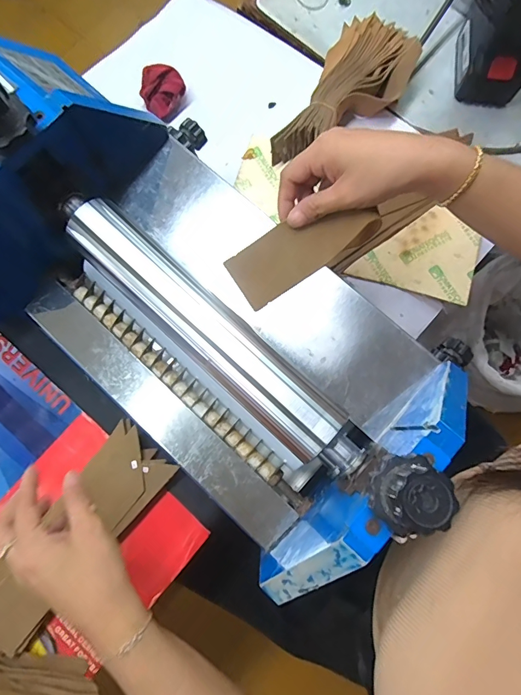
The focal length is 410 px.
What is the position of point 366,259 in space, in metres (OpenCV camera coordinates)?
(0.132, -0.109, 0.505)

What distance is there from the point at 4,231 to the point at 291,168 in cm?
28.5

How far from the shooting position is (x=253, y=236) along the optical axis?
369mm

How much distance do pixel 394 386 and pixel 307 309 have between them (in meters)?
0.10

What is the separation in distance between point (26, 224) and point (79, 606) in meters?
0.34

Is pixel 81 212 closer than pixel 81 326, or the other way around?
pixel 81 212

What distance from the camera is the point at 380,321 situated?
35.1cm

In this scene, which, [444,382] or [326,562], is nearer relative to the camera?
[326,562]

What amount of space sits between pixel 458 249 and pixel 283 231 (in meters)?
0.27

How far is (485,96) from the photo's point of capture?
1.780 feet

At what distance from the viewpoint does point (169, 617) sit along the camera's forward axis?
0.61 meters

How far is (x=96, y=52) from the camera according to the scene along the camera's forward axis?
1539 mm

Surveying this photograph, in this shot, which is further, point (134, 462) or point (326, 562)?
point (134, 462)

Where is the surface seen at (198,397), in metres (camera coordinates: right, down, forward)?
(-0.057, 0.046, 0.376)

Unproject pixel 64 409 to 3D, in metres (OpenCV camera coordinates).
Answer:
(-0.228, 0.072, 0.475)

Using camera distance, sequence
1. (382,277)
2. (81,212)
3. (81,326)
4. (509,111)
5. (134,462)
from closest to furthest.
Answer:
(81,212) < (81,326) < (134,462) < (382,277) < (509,111)

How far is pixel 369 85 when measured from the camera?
51.0 cm

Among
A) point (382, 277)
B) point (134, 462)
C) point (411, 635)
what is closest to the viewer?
point (411, 635)

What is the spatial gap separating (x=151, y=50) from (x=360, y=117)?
301 millimetres

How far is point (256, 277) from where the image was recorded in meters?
0.36

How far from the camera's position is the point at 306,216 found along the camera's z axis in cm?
35.1

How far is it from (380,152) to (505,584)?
28.7 centimetres

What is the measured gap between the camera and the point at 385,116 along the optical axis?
548 mm
